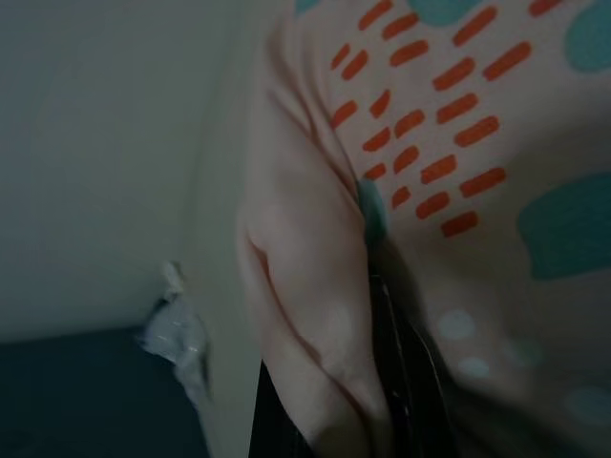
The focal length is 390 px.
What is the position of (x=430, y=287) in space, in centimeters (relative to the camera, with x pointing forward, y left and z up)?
(9.1, -2.8, -1.4)

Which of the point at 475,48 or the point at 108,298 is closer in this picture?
the point at 475,48

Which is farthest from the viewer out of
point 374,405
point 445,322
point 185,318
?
point 185,318

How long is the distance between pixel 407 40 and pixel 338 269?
0.178 feet

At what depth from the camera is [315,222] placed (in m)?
0.084

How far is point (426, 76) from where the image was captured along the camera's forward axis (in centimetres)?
8.2

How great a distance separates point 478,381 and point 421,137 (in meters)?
0.052

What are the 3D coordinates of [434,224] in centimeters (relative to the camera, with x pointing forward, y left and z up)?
(8.1, -2.6, 0.0)

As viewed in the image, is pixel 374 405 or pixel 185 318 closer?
pixel 374 405

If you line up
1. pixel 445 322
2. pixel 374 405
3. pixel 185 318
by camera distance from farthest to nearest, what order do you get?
pixel 185 318 → pixel 445 322 → pixel 374 405

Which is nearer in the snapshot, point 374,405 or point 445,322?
point 374,405

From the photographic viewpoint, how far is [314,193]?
90 mm

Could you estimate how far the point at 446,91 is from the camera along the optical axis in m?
0.079

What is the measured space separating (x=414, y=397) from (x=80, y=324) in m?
0.934

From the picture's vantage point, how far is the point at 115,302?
823 mm

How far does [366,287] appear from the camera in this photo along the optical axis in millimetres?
75

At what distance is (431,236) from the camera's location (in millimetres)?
83

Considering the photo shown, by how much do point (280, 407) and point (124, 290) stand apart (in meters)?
0.851

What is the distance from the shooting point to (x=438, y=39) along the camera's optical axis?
83mm

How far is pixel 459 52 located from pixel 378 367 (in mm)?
64

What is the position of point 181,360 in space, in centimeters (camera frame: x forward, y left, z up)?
(72.5, 24.1, -24.9)

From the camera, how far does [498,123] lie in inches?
2.88
